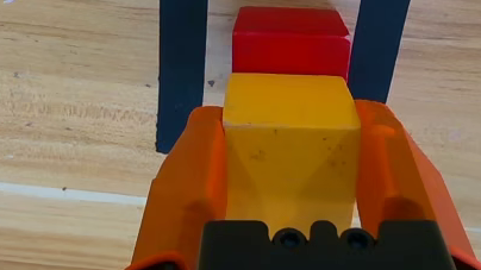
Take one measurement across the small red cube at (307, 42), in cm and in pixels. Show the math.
True size ≈ 3.9 cm
Endpoints: (232, 37), (350, 45)
Apparent size = √((350 − 232)² + (45 − 37)²) = 118 px
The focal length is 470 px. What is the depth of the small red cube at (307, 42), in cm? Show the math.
Depth = focal length × true size ÷ apparent size = 470 × 3.9 ÷ 118 = 15.5 cm
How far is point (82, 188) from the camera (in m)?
0.230
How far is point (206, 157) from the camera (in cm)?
11.5
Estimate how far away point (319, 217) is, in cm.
14.1
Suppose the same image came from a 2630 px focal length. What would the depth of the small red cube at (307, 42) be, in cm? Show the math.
Depth = focal length × true size ÷ apparent size = 2630 × 3.9 ÷ 118 = 86.9 cm
